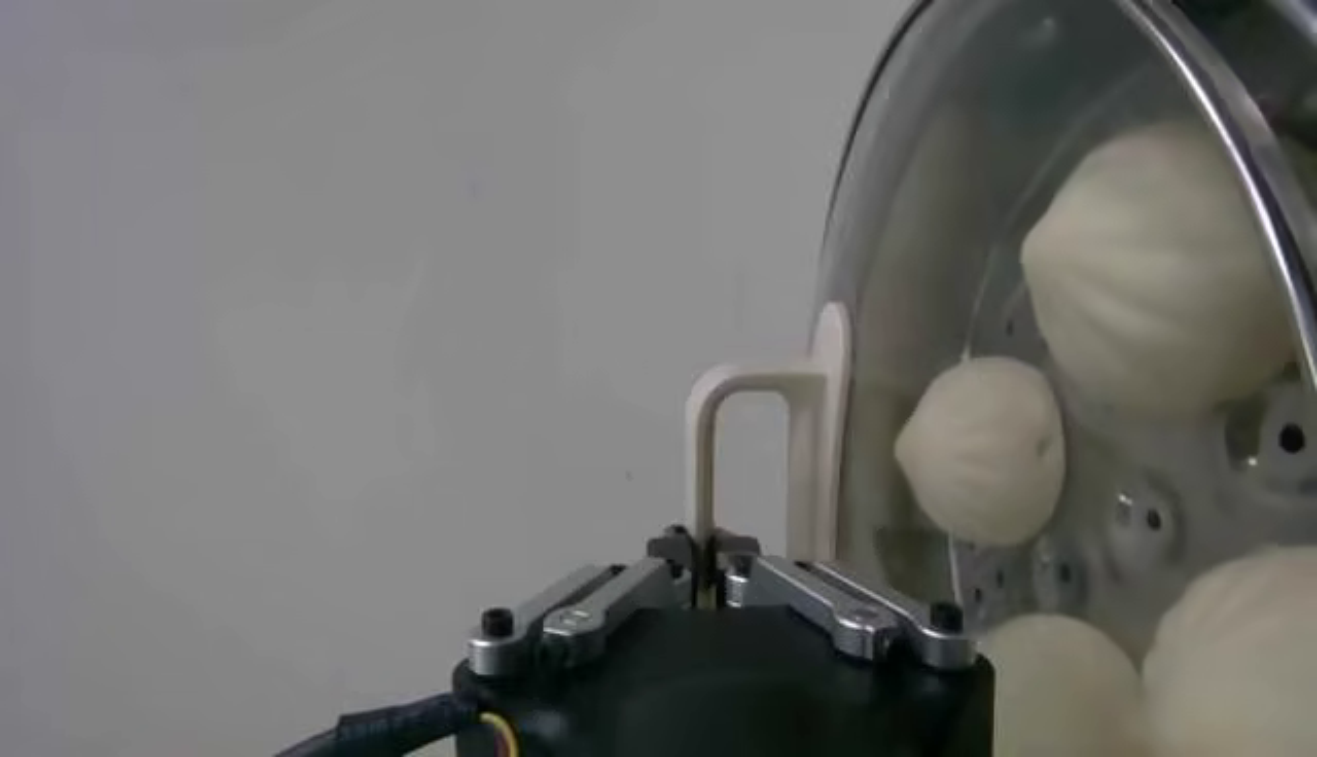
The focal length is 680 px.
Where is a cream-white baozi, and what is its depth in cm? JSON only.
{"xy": [980, 443], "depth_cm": 25.6}
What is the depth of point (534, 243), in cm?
54.4
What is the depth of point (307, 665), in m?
0.601
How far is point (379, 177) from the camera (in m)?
0.539
